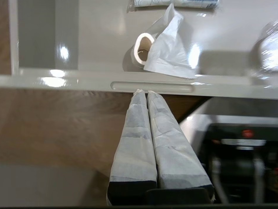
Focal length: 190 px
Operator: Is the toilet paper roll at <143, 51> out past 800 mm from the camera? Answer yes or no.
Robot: No
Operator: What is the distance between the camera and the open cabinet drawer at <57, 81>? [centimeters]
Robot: 27.8 cm
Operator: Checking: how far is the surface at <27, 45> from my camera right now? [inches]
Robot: 13.9 in
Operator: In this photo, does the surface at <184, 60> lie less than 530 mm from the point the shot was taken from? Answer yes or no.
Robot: Yes
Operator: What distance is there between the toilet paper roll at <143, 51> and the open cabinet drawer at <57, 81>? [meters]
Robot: 0.180 m
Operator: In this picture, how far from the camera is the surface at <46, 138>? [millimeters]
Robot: 889 mm
